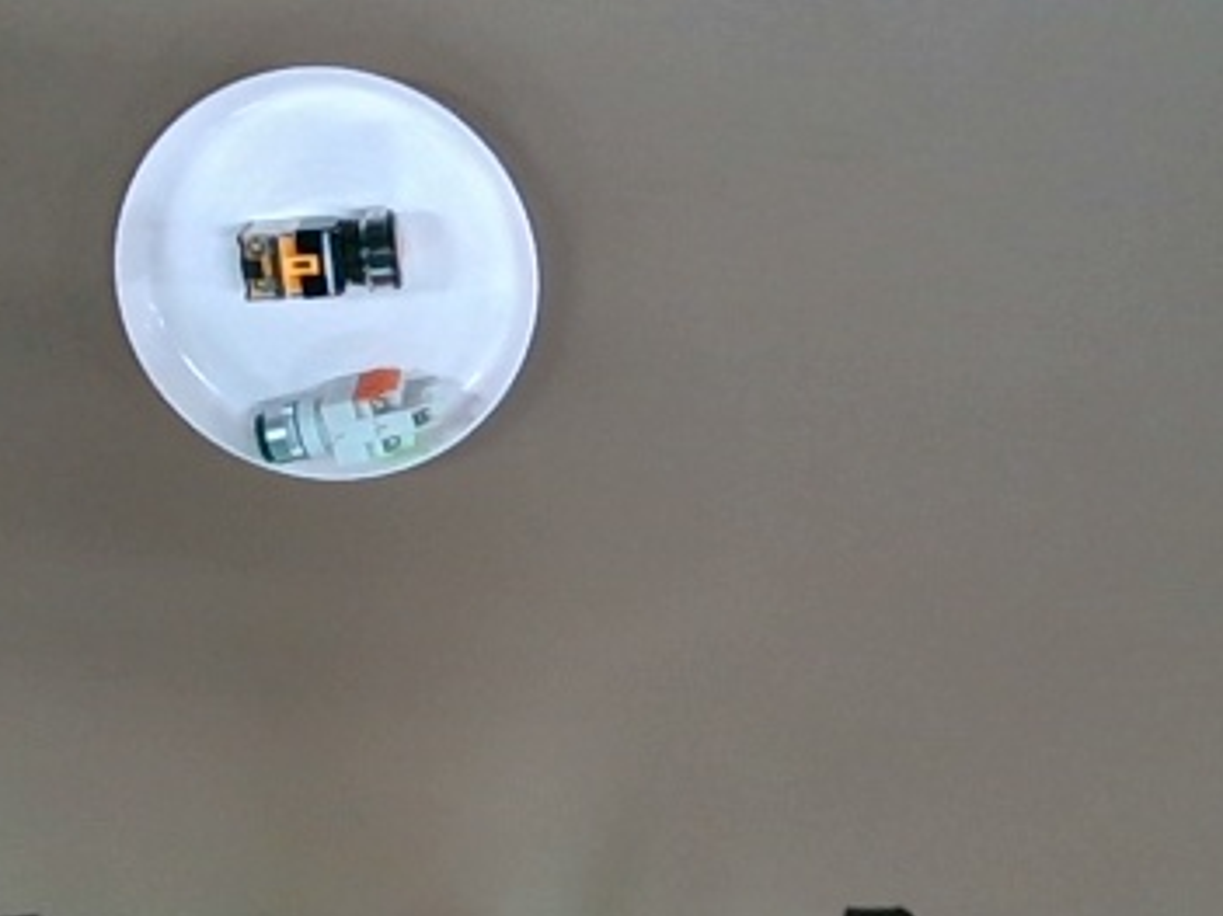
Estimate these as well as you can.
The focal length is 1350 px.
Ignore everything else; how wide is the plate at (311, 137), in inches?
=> From the image, the width of the plate at (311, 137) is estimated at 7.2 in.
